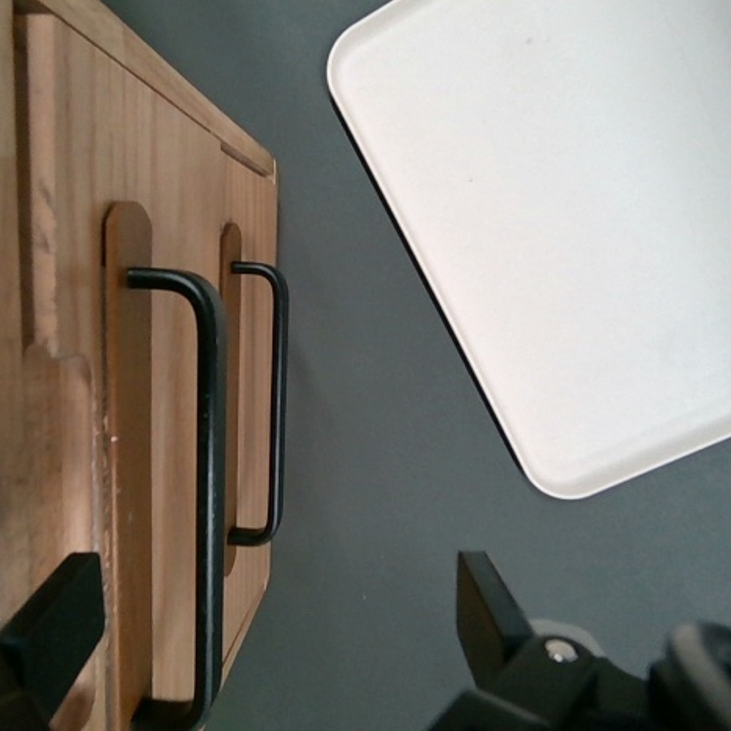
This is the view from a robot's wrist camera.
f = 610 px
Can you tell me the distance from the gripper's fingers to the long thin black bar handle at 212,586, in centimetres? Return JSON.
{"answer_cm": 6.1}
